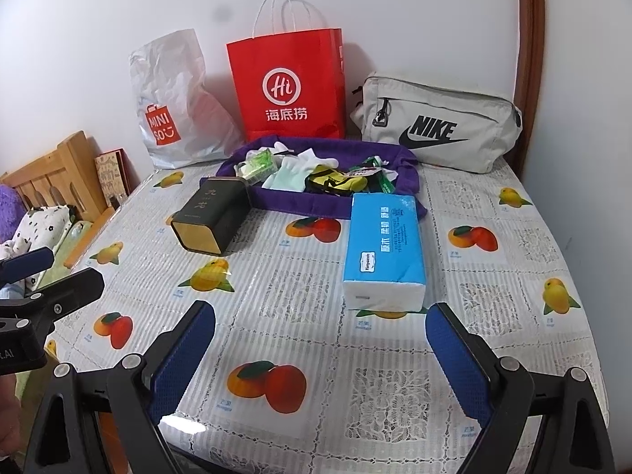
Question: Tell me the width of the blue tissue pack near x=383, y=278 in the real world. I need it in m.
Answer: 0.084 m

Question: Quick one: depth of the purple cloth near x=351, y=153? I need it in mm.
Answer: 573 mm, roughly.

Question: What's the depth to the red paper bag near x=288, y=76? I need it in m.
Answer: 0.512 m or so.

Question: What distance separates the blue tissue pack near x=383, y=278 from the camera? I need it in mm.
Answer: That's 275 mm.

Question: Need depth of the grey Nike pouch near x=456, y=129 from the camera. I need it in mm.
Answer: Roughly 484 mm from the viewpoint.

